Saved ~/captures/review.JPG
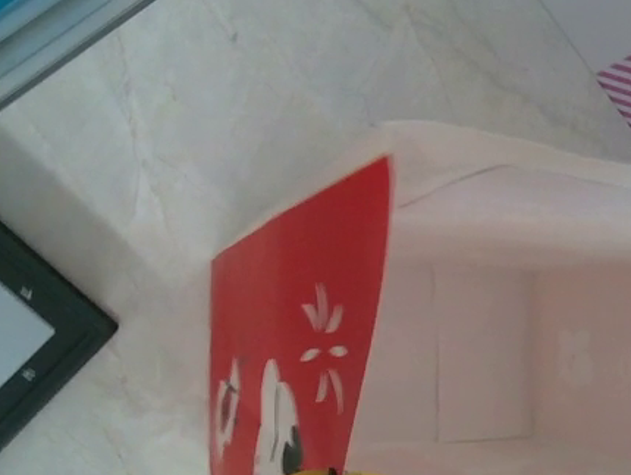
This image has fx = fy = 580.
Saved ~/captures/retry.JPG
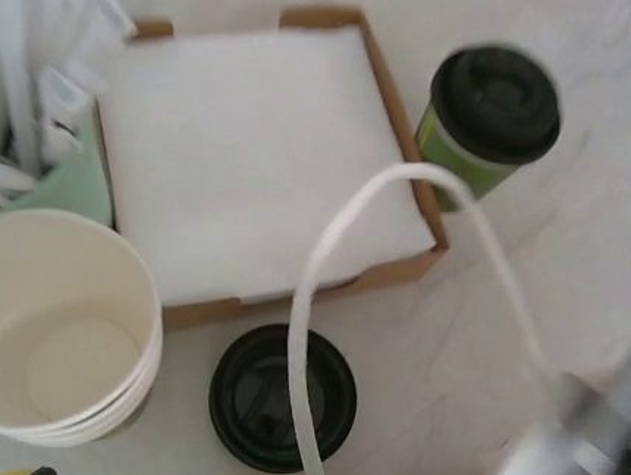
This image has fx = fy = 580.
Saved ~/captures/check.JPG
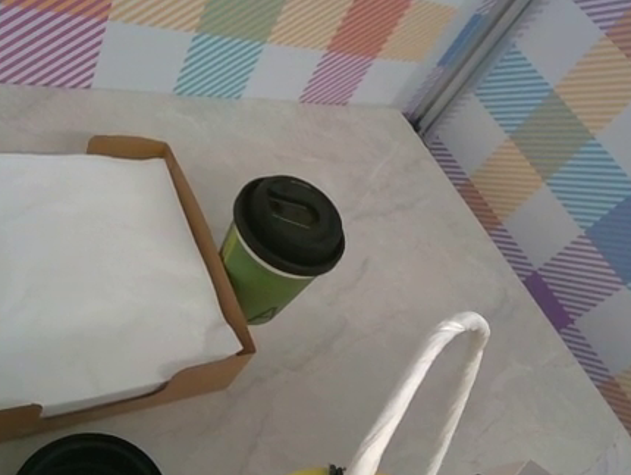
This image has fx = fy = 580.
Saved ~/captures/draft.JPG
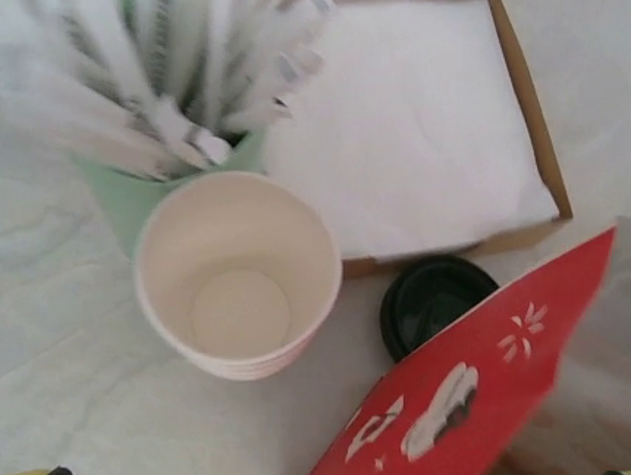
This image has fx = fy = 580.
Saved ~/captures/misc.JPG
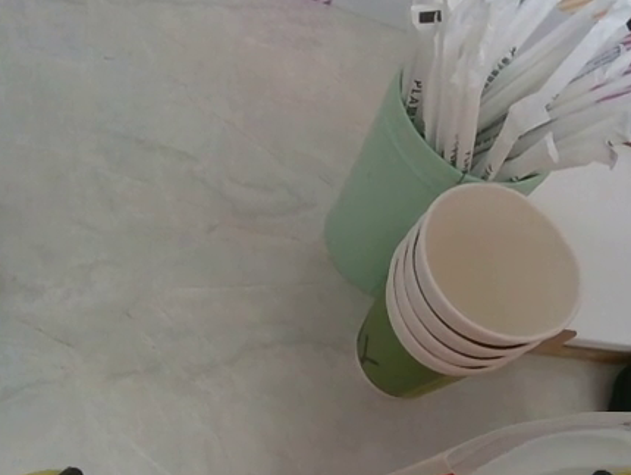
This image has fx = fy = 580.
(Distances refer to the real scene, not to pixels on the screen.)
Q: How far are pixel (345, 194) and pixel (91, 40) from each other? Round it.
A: Roughly 26 centimetres in a straight line.
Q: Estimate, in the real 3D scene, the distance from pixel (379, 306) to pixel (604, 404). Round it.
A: Best guess: 22 centimetres.
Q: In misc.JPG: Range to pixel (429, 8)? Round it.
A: Roughly 26 centimetres from the viewpoint.
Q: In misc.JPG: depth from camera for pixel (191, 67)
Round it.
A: Roughly 50 centimetres from the viewpoint.
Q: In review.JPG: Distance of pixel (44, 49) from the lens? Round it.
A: 33 centimetres or so.
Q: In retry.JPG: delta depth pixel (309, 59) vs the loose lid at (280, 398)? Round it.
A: My estimate is 9 centimetres.
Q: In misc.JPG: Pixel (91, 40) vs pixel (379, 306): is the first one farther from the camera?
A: yes
